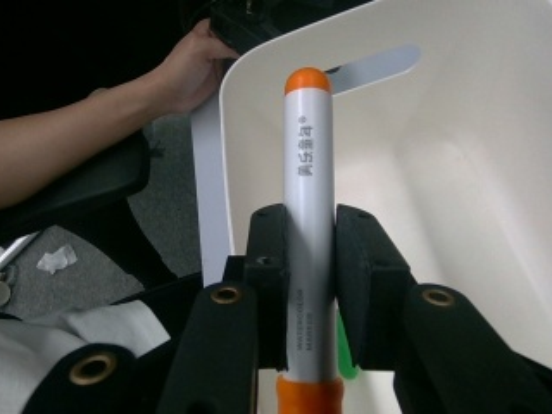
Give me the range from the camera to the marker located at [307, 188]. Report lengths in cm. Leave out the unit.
10.6
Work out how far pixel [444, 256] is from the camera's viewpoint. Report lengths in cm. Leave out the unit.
27.7
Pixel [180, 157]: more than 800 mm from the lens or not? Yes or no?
yes
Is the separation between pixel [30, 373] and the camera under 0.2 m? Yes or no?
no
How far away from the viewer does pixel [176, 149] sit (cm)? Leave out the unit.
138.9
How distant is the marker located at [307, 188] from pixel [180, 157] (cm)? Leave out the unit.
131.7
